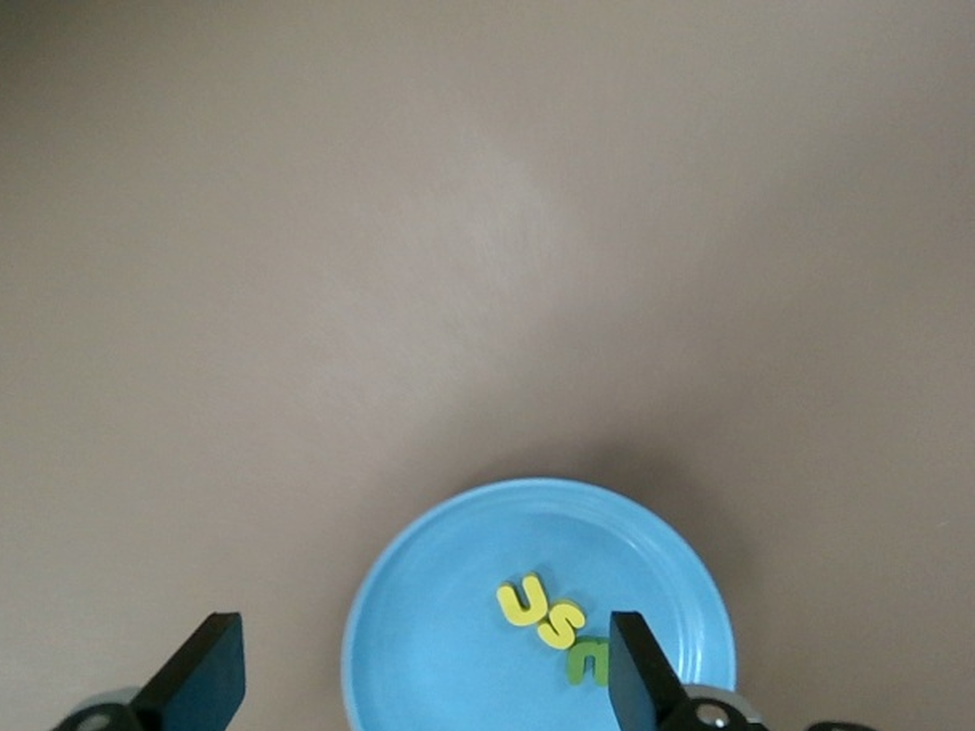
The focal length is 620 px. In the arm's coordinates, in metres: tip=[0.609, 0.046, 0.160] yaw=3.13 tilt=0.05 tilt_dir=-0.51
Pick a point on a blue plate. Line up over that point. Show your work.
Blue plate: pixel (450, 687)
Spot straight below the gripper: (459, 494)
Gap right in the picture ≈ -0.008 m
Gap up in the picture ≈ -0.109 m
Picture right, in the arm's axes = (cos(yaw), sin(yaw)) = (cos(3.13), sin(3.13)) = (-1.000, 0.012)
Picture up, in the arm's axes = (-sin(yaw), cos(yaw)) = (-0.012, -1.000)
Move = gap right × picture right + gap up × picture up = -0.008 × (-1.000, 0.012) + (-0.109) × (-0.012, -1.000) = (0.009, 0.109) m
New position = tip + move = (0.609, 0.046) + (0.009, 0.109) = (0.618, 0.155) m
Length of the move = √(0.009² + 0.109²) = 0.109 m
Lined up before the move (within 0.02 m)? 0.109 ≥ 0.02, so no
